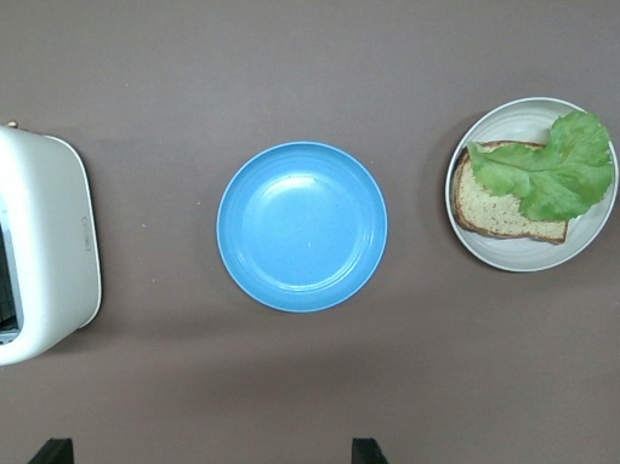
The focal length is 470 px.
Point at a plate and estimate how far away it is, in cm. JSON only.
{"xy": [301, 222], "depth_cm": 56.4}
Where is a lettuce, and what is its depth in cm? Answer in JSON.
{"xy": [559, 179], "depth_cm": 53.5}
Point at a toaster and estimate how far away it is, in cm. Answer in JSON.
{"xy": [12, 185], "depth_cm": 40.9}
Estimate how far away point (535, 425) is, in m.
0.605
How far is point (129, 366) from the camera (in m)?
0.599
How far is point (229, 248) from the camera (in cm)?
56.1
